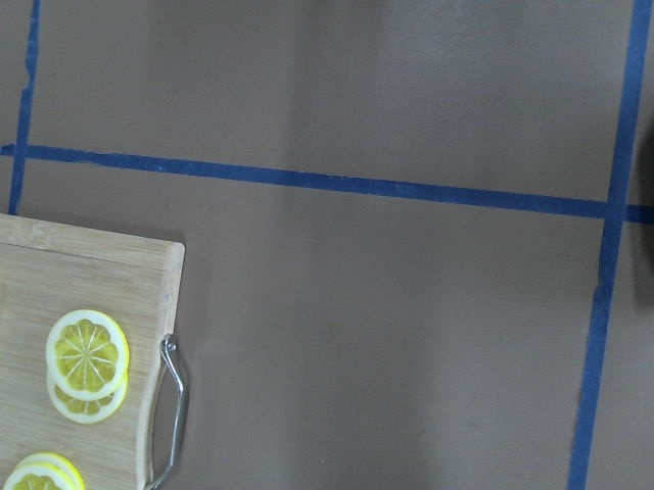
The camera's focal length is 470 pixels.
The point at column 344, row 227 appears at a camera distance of 11.9 inches.
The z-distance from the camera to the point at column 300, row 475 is 12.1 inches.
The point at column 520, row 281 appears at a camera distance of 11.2 inches.
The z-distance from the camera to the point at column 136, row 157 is 12.9 inches.
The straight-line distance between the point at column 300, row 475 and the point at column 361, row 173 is 7.9 inches.
